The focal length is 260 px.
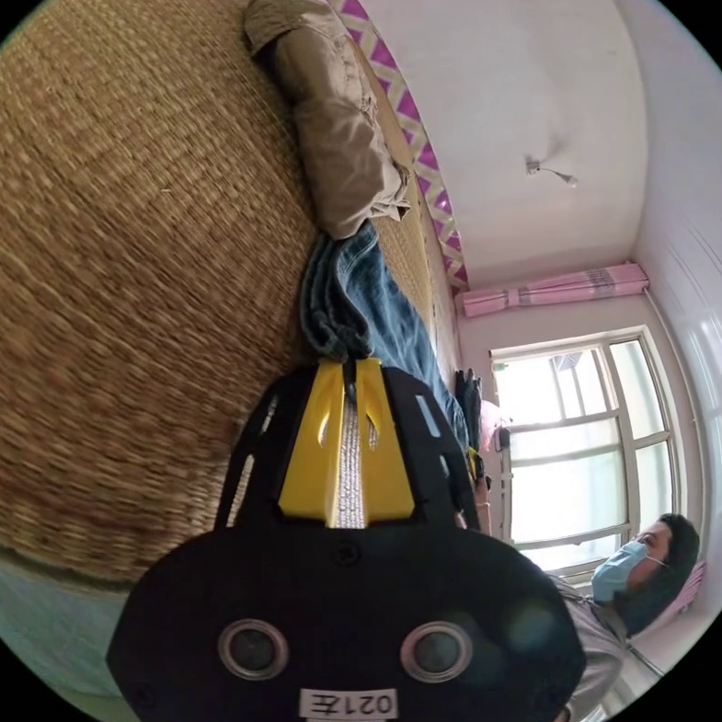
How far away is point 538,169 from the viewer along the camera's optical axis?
5.966ft

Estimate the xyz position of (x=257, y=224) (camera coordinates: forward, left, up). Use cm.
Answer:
(16.3, 7.5, 9.9)

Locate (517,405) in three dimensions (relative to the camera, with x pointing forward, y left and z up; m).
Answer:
(2.796, -1.899, -0.542)

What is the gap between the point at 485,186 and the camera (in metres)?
2.137

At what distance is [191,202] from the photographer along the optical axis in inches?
4.46

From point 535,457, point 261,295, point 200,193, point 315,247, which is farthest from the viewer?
point 535,457

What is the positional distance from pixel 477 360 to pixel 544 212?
197.5 cm

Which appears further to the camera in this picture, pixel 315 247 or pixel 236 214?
pixel 315 247

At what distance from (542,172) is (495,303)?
172.0 cm

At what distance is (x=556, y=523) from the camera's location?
203.1 cm

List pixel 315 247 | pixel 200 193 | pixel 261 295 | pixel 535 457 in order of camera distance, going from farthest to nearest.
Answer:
pixel 535 457, pixel 315 247, pixel 261 295, pixel 200 193

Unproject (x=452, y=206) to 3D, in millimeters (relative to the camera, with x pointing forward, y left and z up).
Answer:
(2417, -1005, 1668)

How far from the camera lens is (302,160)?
21.7 cm

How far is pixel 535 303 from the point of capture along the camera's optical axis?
2915mm

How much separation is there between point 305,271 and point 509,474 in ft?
10.338

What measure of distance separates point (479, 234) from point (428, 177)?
0.975 m

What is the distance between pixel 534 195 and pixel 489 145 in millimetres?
788

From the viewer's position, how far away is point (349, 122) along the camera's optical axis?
188 mm

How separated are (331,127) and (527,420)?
3346mm

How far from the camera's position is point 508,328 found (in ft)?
9.907

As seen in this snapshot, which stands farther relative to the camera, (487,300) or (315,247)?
(487,300)

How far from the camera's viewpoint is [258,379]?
0.160 metres

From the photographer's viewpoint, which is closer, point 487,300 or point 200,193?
point 200,193
